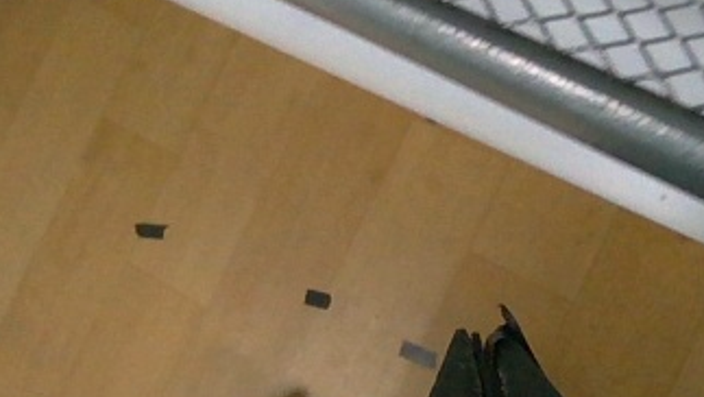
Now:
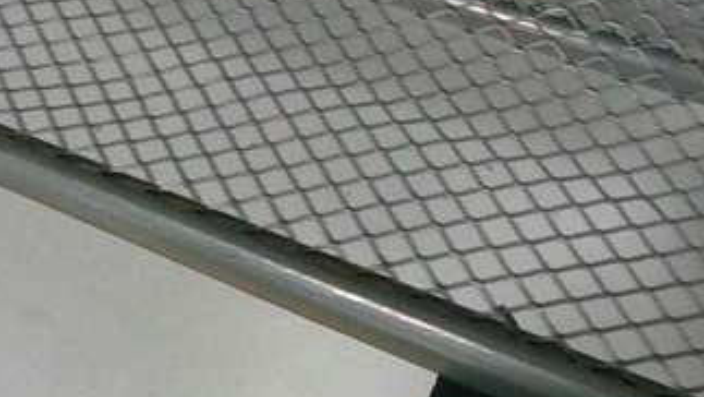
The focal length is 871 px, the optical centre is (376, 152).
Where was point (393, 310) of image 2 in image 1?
moved
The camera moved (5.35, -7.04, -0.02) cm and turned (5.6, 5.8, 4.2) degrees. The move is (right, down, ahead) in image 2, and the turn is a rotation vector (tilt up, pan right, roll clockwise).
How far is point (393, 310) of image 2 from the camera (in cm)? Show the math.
Same point in image 1: it moved, so can't triangulate
Depth ~ 8.0 cm
